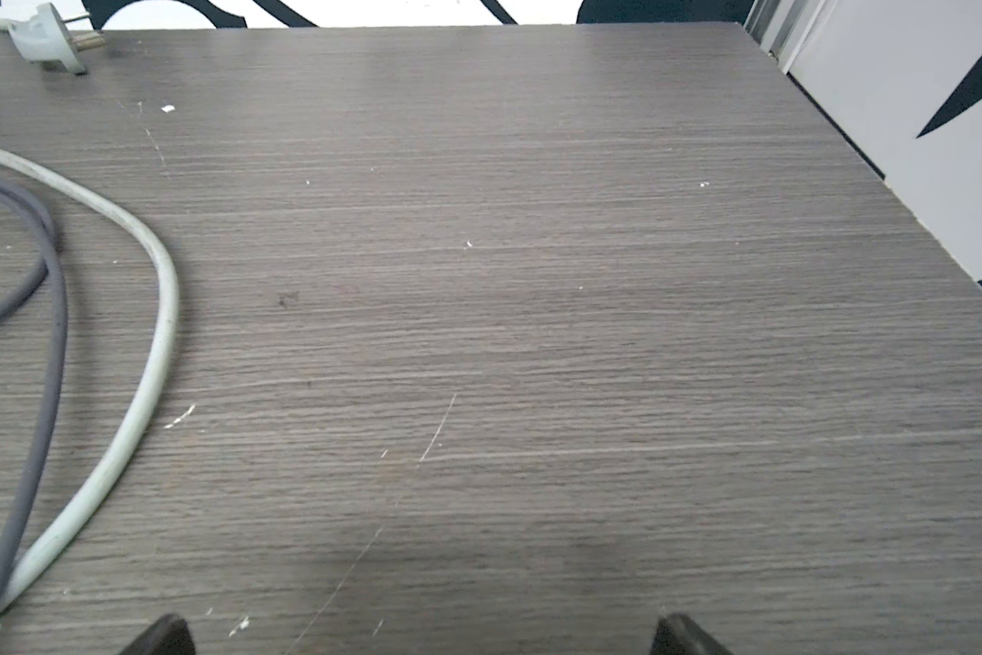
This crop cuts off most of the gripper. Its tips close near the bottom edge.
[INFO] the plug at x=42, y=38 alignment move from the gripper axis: left by 23.5 cm, up by 12.3 cm
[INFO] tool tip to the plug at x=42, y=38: 37.9 cm
